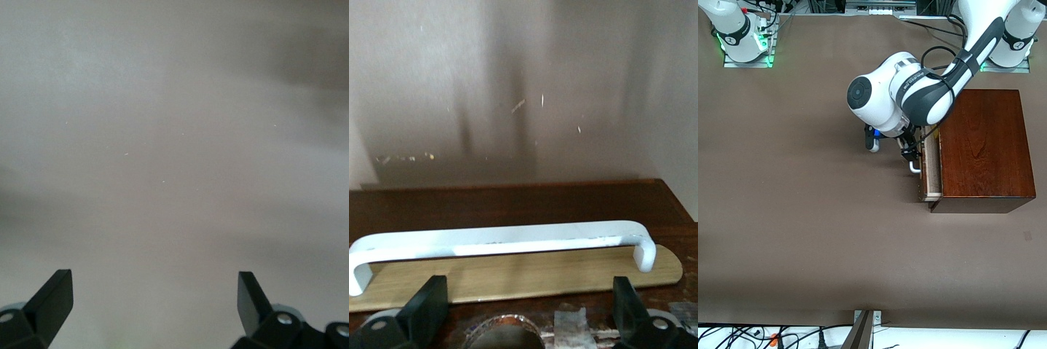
<question>How far are the fingers' ends from the handle seen at (496, 244)?</question>
<answer>approx 1.3 inches</answer>
